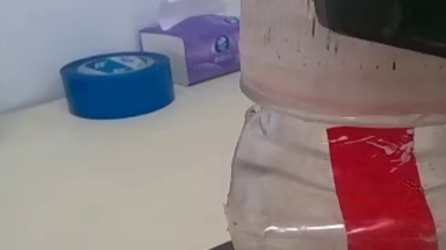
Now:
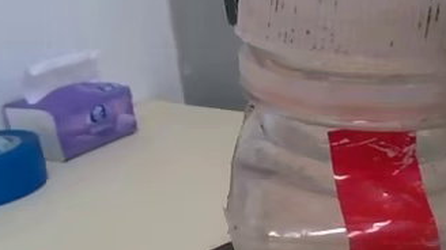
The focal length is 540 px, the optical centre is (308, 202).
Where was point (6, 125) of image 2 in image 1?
[140, 48]
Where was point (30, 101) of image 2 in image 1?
[164, 27]
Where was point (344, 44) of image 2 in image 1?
moved
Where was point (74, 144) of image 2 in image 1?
[198, 71]
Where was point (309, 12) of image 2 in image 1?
moved
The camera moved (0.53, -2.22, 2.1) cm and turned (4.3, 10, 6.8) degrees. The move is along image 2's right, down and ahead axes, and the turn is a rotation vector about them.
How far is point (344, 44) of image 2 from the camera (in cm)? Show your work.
In image 1: it moved, so can't triangulate
Depth ≈ 6.1 cm
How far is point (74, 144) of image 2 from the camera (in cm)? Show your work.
In image 1: (198, 71)
Lens distortion: small
Corrected for the turn = (198, 71) rotated by (-4.3, -10, -6.8) degrees = (84, 127)
Disparity in y = 127 − 144 = -17 px
Pixels from centre = 127 − 202 = -75 px
Depth = (focal length × move down − pixels from centre × move ahead) ÷ disparity = (540 × (-2.22) − (-75) × 2.1) ÷ (-17) = (-1198.8 − (-157.5)) ÷ (-17) = -1041.3 ÷ (-17) = 61.3 cm
